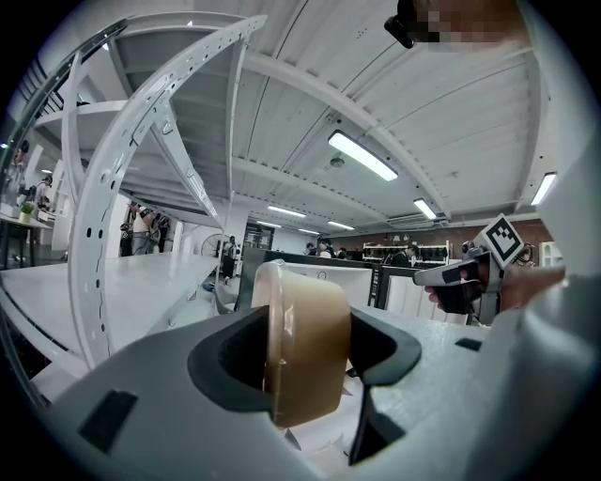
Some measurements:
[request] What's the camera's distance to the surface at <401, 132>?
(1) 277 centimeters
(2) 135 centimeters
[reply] 2
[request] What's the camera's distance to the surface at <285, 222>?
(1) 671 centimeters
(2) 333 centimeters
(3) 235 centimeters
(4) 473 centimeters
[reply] 4
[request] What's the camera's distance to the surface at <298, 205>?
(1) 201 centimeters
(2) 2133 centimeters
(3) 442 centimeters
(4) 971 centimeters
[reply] 3
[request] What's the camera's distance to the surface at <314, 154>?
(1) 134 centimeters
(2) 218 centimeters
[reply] 2
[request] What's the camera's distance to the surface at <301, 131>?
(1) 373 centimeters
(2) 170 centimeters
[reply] 2
